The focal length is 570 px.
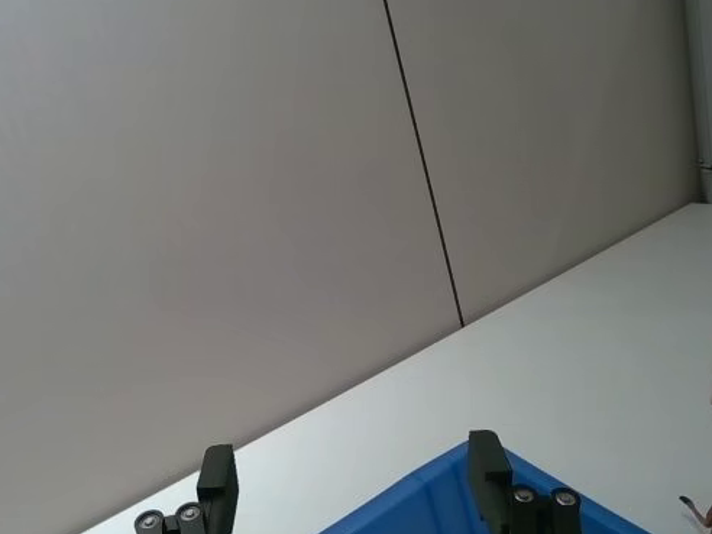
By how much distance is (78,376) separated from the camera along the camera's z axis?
46.6 cm

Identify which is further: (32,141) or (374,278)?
(374,278)

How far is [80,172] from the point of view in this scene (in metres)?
0.448

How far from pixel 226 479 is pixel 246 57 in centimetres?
42.4

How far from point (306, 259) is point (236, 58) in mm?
196

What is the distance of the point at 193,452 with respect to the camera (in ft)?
1.731

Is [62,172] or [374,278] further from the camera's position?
[374,278]

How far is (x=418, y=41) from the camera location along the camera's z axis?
0.582m

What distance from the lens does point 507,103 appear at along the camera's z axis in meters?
0.646

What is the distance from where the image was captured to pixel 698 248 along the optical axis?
69.5 cm

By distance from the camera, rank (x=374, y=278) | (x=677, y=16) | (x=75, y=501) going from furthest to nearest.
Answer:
(x=677, y=16) > (x=374, y=278) > (x=75, y=501)

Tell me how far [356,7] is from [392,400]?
0.380 m

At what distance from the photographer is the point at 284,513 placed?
447 mm

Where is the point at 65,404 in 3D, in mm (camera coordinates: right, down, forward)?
(-244, 116, 463)

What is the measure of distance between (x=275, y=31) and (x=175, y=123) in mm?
126

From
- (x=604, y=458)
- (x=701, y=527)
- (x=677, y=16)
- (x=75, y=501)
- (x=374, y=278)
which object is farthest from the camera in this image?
(x=677, y=16)

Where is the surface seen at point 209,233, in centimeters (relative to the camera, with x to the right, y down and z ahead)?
(-13.3, -3.0, 50.9)

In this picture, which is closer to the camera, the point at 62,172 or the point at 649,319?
the point at 62,172

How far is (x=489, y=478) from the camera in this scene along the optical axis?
165mm

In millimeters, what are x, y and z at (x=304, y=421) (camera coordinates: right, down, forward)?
(-51, 152, 557)

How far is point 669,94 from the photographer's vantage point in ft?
2.510

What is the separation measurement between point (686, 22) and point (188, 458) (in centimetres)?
79.1

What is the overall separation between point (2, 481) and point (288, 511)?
0.236 meters
